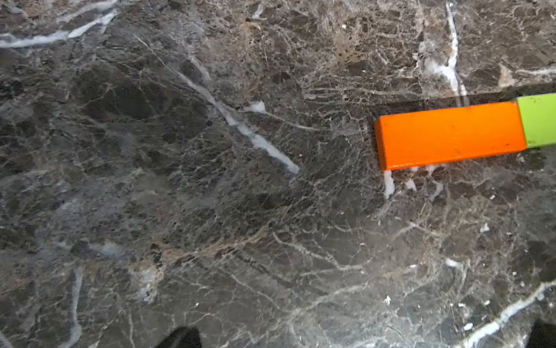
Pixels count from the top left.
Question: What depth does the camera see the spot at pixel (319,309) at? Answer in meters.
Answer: 0.201

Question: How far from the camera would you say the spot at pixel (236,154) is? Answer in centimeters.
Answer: 21.1

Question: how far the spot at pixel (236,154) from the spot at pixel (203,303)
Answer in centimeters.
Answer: 7.3

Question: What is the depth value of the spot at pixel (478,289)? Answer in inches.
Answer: 7.8

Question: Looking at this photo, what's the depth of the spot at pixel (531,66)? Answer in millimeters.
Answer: 208

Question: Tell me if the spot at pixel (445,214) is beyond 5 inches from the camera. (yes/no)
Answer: Yes.

